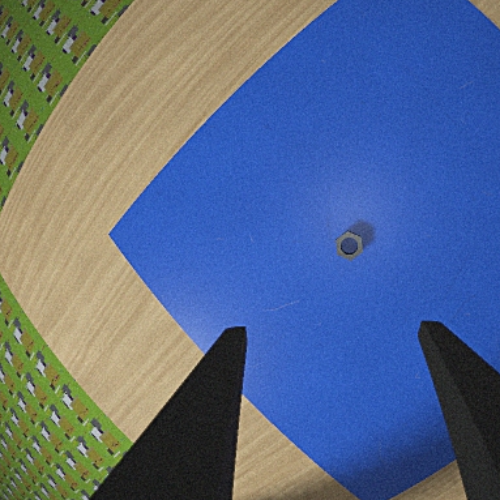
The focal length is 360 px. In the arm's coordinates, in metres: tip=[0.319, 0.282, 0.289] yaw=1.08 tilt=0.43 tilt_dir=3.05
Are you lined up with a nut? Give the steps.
Nut: pixel (345, 253)
Going straight down, the gripper lands at: (349, 244)
Error right in the picture ≈ -0.003 m
Error up in the picture ≈ -0.005 m
Picture right, in the arm's axes = (cos(yaw), sin(yaw)) = (cos(1.08), sin(1.08)) = (0.471, 0.882)
Picture up, in the arm's axes = (-sin(yaw), cos(yaw)) = (-0.882, 0.471)
Move = error right × picture right + error up × picture up = -0.003 × (0.471, 0.882) + (-0.005) × (-0.882, 0.471) = (0.003, -0.005) m
New position = tip + move = (0.319, 0.282) + (0.003, -0.005) = (0.322, 0.277) m
Distance to move = √(0.003² + (-0.005)²) = 0.006 m
Lined up (within 0.02 m)? 0.006 < 0.02, so yes
